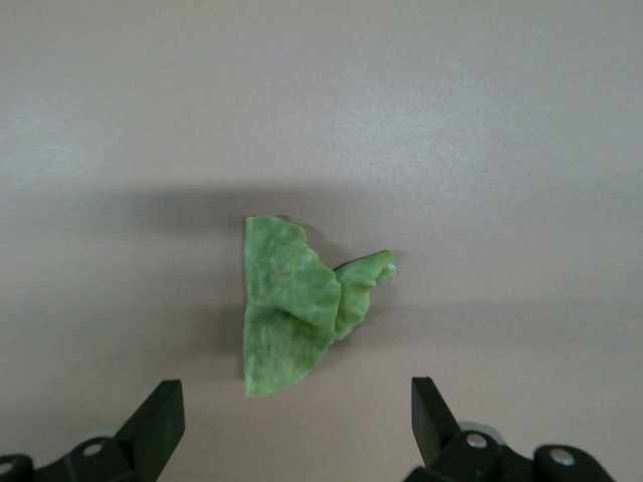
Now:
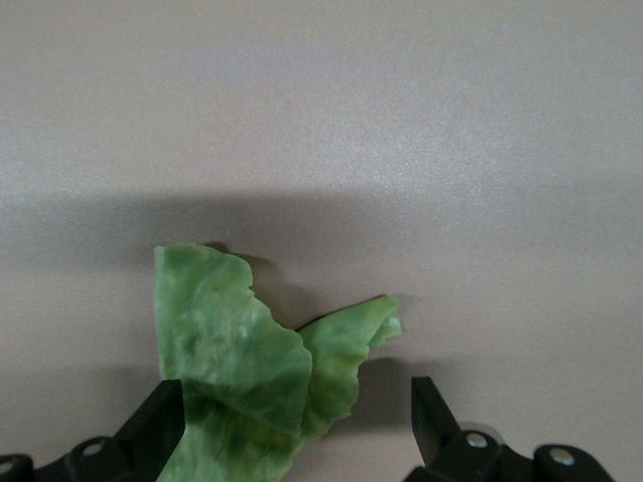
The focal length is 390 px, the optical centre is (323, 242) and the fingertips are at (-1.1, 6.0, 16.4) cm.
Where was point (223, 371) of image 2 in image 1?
[289, 291]
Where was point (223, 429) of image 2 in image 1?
[287, 327]
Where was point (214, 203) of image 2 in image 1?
[281, 191]
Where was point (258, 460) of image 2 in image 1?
[308, 346]
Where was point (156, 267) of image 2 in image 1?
[247, 229]
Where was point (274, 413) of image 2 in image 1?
[318, 318]
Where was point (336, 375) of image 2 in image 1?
[355, 296]
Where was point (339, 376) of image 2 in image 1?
[357, 297]
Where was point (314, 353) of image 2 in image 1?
[342, 284]
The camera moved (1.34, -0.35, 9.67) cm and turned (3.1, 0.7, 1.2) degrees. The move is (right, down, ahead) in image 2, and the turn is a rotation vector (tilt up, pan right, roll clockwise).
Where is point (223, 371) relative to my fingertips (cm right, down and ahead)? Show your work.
In image 1: (289, 291)
Lens distortion: small
Without the rotation = (289, 291) rotated by (-3.1, -0.7, -1.2) degrees = (285, 313)
Disparity in x = 285 - 223 = 62 px
Pixels from centre = 285 - 323 = -38 px
Depth = (focal length * move right - pixels from centre * move ahead) / disparity = (390 * 1.34 - (-38) * 9.67) / 62 = (522.6 - (-367.46)) / 62 = 890.06 / 62 = 14.4 cm
Right of the camera = (x - centre x) * depth / focal length = (223 - 323) * 14.4 / 390 = -3.7 cm
Down from the camera = (y - centre y) * depth / focal length = (371 - 242) * 14.4 / 390 = 4.8 cm
From the fingertips = (right, down, depth) - fingertips = (-3.7, 4.8, 14.4) - (-1.1, 6.0, 16.4) = (-2.6, -1.2, -2.0) cm
Would closing now pinch that exact spot? maybe
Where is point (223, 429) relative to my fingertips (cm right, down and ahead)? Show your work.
In image 1: (287, 327)
Lens distortion: small
Without the rotation = (287, 327) rotated by (-3.1, -0.7, -1.2) degrees = (284, 350)
Disparity in y = 350 - 429 = -79 px
Pixels from centre = 350 - 242 = 108 px
Depth = (focal length * move down - pixels from centre * move ahead) / disparity = (390 * (-0.35) - 108 * 9.67) / (-79) = (-136.5 - 1044.36) / (-79) = -1180.86 / (-79) = 14.9 cm
Right of the camera = (x - centre x) * depth / focal length = (223 - 323) * 14.9 / 390 = -3.8 cm
Down from the camera = (y - centre y) * depth / focal length = (429 - 242) * 14.9 / 390 = 7.1 cm
From the fingertips = (right, down, depth) - fingertips = (-3.8, 7.1, 14.9) - (-1.1, 6.0, 16.4) = (-2.7, 1.1, -1.5) cm
Would closing now pinch that exact spot? maybe
